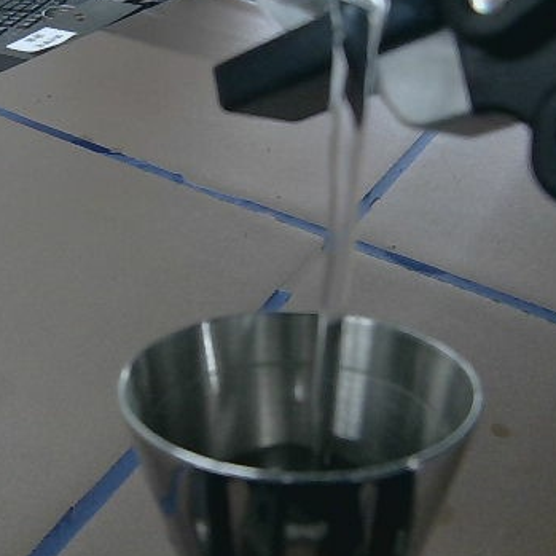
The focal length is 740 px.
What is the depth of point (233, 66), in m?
0.12
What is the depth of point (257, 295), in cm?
46.0
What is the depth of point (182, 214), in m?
0.54
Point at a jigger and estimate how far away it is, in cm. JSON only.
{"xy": [301, 477], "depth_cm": 8.4}
